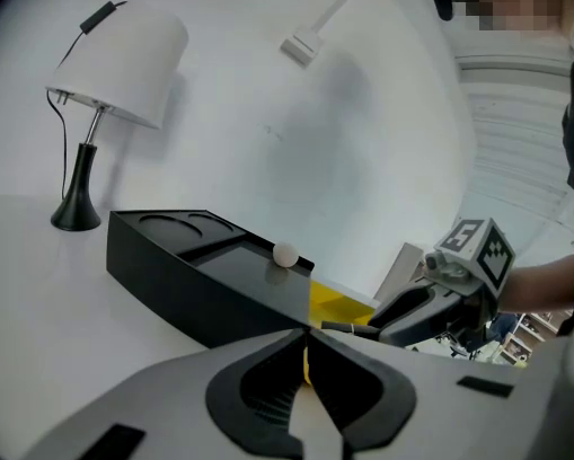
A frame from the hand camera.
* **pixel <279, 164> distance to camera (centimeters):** 45.7
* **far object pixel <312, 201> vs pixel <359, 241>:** pixel <359, 241>
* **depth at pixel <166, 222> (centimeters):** 20.8
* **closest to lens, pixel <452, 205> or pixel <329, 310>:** pixel <329, 310>
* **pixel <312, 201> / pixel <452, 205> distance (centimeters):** 161.2
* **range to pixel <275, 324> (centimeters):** 13.0
